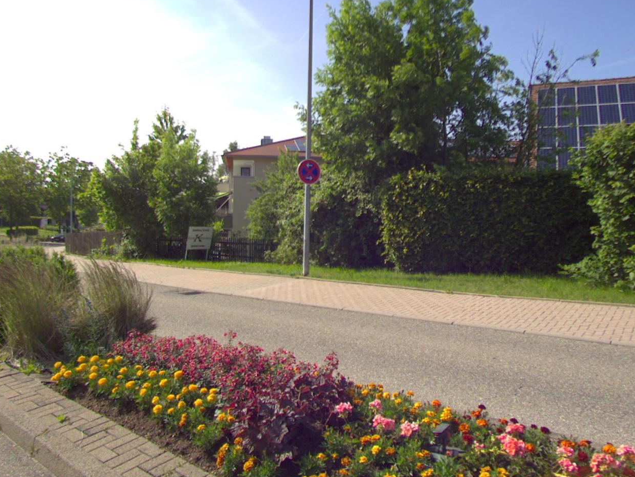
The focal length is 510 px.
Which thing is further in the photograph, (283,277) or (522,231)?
(283,277)

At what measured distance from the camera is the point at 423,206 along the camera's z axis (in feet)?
38.7

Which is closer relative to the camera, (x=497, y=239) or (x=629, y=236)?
(x=629, y=236)

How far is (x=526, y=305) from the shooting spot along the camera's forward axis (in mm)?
8733

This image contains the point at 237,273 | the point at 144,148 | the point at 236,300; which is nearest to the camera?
the point at 236,300

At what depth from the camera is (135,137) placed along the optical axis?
20.3 meters

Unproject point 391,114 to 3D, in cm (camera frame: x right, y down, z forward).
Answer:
(193, -315, 1328)

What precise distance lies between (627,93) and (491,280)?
23142 mm

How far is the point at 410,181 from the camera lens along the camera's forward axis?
1192 cm

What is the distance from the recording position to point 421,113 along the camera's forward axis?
12.2 meters

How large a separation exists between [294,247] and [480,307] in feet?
25.1

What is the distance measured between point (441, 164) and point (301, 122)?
3868 millimetres

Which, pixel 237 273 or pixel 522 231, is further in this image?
pixel 237 273

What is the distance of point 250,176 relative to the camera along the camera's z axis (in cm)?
5067

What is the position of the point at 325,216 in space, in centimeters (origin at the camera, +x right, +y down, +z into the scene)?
(19, -60, 1385)

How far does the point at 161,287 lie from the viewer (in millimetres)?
12966

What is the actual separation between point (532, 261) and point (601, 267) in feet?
6.49

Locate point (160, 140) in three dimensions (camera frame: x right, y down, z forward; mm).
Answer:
(-6930, -4217, 22095)

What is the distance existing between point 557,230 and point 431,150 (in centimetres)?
388

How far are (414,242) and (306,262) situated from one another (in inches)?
168

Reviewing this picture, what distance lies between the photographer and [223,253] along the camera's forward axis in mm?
20173

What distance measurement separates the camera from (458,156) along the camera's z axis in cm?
1415

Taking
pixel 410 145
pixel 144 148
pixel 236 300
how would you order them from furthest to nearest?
pixel 144 148 > pixel 410 145 > pixel 236 300
